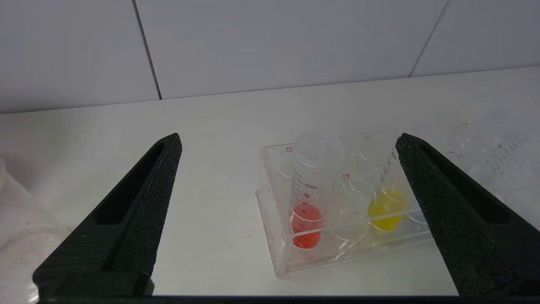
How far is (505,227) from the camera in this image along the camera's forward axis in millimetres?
69

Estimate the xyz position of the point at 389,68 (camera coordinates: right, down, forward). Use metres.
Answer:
(0.192, -0.128, 0.428)

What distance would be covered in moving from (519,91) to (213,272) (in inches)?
21.58

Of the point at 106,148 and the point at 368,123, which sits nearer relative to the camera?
the point at 106,148

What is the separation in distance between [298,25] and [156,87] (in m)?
0.201

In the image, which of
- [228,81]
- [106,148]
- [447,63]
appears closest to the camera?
[106,148]

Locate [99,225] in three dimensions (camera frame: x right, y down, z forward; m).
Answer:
(-0.044, 0.020, 0.071)

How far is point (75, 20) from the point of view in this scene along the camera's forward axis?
28.1cm

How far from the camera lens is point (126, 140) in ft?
1.054

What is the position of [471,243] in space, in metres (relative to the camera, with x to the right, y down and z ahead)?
(0.055, 0.025, 0.073)

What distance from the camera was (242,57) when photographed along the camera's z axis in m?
0.356

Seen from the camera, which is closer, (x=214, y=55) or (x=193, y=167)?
(x=193, y=167)

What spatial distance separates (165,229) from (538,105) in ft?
1.851

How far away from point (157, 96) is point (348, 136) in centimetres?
25.9

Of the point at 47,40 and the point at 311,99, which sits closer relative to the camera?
the point at 47,40

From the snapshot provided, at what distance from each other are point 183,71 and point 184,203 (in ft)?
0.575

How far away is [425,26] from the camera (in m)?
0.386

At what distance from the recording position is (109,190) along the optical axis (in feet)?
0.910

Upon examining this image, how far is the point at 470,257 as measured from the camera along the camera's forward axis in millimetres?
73

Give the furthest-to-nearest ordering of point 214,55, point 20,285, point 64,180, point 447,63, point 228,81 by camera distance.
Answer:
point 447,63
point 228,81
point 214,55
point 64,180
point 20,285

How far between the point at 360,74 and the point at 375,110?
73mm

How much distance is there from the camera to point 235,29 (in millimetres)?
328

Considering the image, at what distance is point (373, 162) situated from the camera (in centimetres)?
32.2
